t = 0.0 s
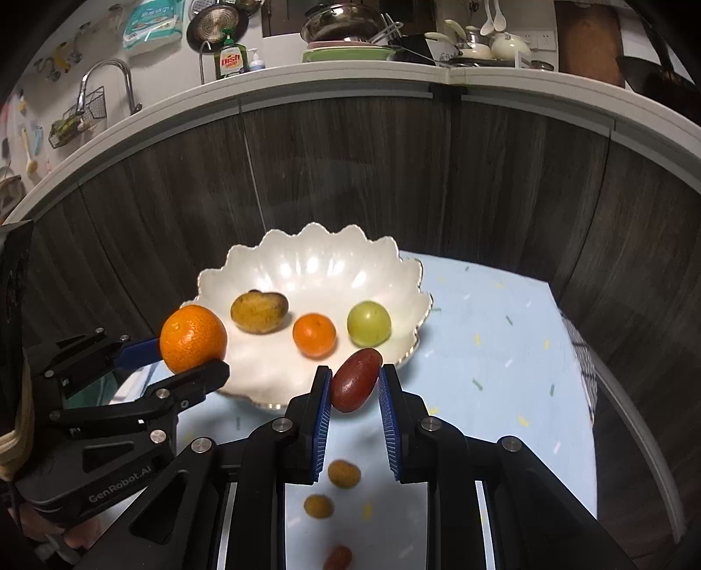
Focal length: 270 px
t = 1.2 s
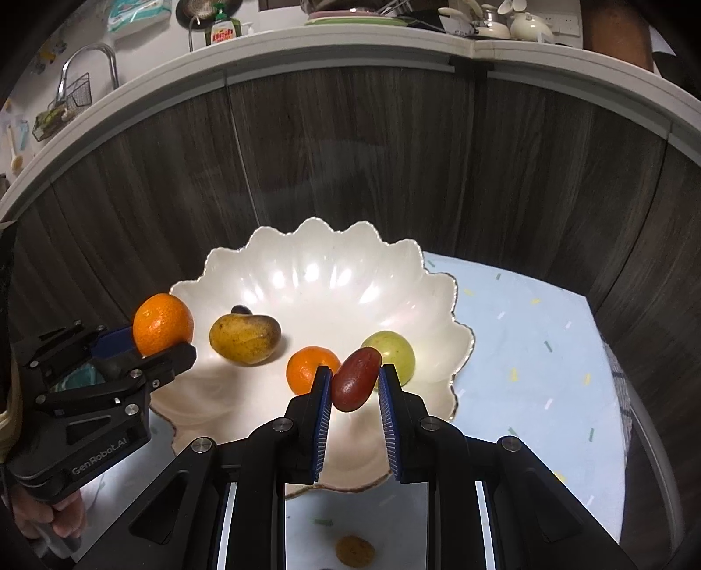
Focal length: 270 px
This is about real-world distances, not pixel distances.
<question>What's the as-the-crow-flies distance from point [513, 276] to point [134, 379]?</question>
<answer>around 0.401 meters</answer>
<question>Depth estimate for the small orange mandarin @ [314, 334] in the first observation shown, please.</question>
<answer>around 0.274 meters</answer>
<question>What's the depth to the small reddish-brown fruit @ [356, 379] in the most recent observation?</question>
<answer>around 0.109 meters</answer>
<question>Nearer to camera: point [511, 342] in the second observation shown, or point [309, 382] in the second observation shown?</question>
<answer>point [309, 382] in the second observation shown</answer>
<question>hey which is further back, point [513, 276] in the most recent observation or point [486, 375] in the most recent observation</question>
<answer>point [513, 276] in the most recent observation</answer>
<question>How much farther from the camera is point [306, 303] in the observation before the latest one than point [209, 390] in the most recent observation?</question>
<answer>0.140 meters</answer>
